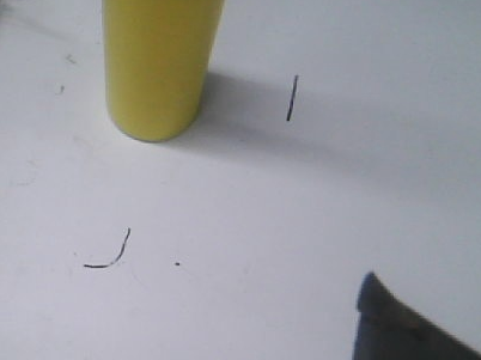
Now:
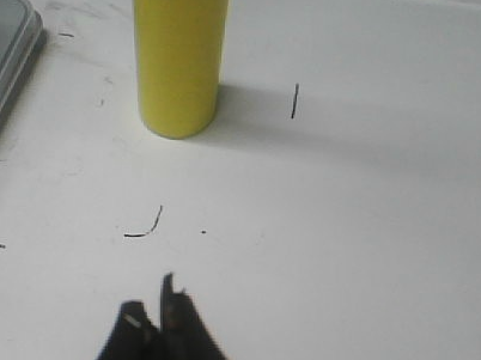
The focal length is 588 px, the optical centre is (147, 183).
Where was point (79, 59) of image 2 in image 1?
[36, 28]
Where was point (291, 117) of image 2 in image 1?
[287, 119]
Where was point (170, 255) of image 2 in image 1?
[138, 292]
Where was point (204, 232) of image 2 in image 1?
[178, 264]
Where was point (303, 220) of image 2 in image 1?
[294, 252]
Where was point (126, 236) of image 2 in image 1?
[86, 266]
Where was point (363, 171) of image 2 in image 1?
[366, 192]
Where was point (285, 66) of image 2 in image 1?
[283, 50]
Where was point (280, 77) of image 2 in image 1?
[277, 64]
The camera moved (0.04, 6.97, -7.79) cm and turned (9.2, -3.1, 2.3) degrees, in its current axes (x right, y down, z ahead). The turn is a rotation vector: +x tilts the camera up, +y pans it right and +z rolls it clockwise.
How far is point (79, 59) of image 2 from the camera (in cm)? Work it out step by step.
Same point in image 1: (36, 28)
Lens distortion: small
Corrected for the turn = (36, 28) rotated by (-9.2, 3.1, -2.3) degrees = (67, 130)
Shift in y = 130 - 59 = 71 px
Pixels from centre = 130 - 183 = -53 px
Depth = (focal length · move down - pixels from centre · move ahead) / shift = (588 · 6.97 - (-53) · (-7.79)) / 71 = (4098.36 - 412.87) / 71 = 3685.49 / 71 = 51.9 cm
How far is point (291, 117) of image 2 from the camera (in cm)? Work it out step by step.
Same point in image 1: (287, 119)
Lens distortion: small
Corrected for the turn = (287, 119) rotated by (-9.2, 3.1, -2.3) degrees = (319, 207)
Shift in y = 207 - 117 = 90 px
Pixels from centre = 207 - 183 = 24 px
Depth = (focal length · move down - pixels from centre · move ahead) / shift = (588 · 6.97 - 24 · (-7.79)) / 90 = (4098.36 - (-186.96)) / 90 = 4285.32 / 90 = 47.6 cm
